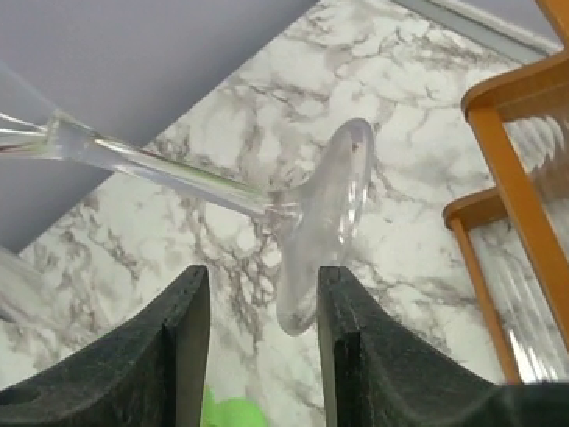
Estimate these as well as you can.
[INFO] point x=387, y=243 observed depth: 24.1 in
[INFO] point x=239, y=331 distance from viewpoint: 24.7 in
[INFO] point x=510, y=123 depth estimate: 18.3 in
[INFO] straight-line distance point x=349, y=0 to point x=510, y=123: 17.7 in
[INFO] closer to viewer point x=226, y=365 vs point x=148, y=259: Point x=226, y=365
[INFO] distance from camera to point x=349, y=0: 33.2 in
